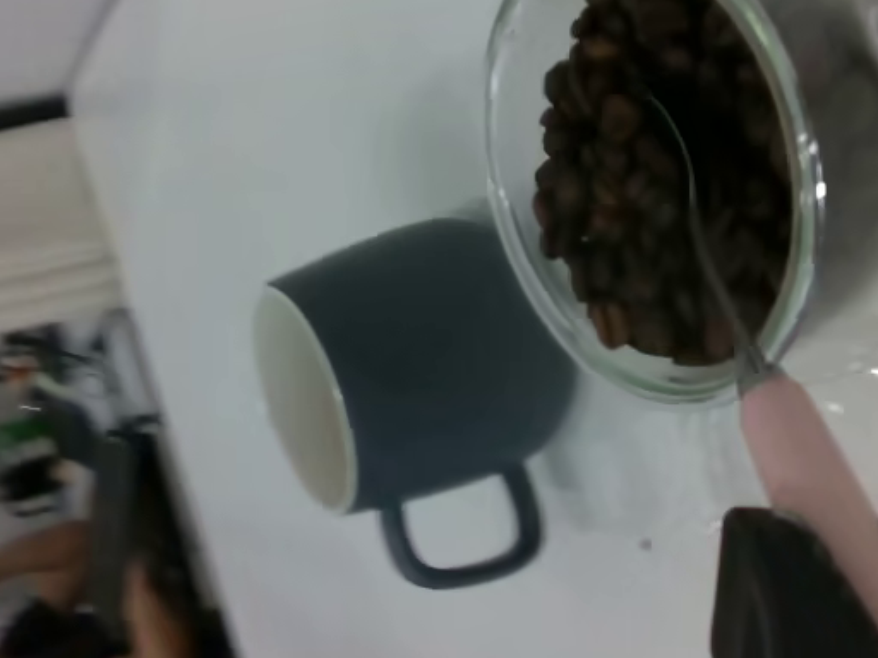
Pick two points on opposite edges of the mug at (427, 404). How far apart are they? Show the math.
Physical size: about 12.5 cm
Opposite edges: (356, 245), (504, 577)
Size in the image = sqrt((504 - 356)^2 + (577 - 245)^2) = 363 px
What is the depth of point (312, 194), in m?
0.520
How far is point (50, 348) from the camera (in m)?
1.983
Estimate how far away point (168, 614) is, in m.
1.853
